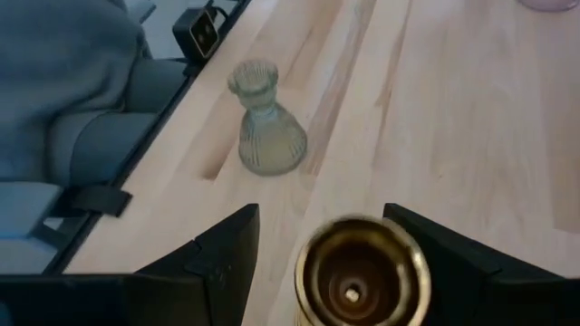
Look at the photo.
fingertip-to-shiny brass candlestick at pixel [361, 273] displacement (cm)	right: 1, down: 0, back: 3
